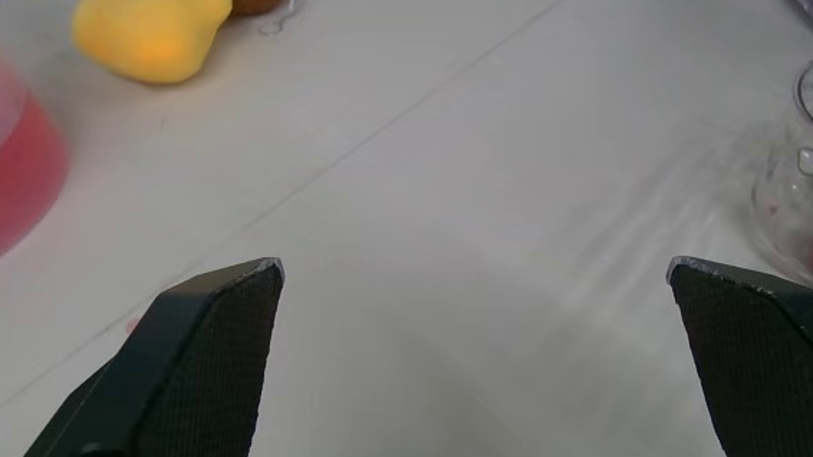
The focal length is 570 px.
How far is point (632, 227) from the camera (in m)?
0.273
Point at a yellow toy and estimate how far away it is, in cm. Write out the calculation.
Position in the image: (145, 25)
Edges: (78, 3), (212, 42)
Size in pixels = √((212 - 78)² + (42 - 3)²) = 140 px
Physical size ≈ 9.2 cm
Distance from the camera = focal length · physical size / size in pixels = 570 · 9.2 / 140 = 37.5 cm
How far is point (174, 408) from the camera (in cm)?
6.2
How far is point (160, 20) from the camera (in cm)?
35.5
